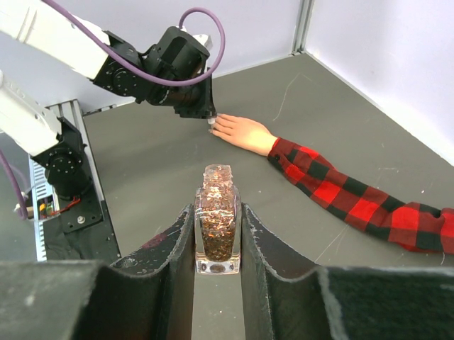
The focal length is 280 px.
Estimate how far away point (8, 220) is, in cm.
52.0
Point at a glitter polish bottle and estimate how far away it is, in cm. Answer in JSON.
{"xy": [218, 202], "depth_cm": 11.9}
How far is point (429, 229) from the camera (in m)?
0.444
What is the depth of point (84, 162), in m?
0.586
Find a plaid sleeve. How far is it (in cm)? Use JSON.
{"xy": [420, 227], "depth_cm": 44.9}
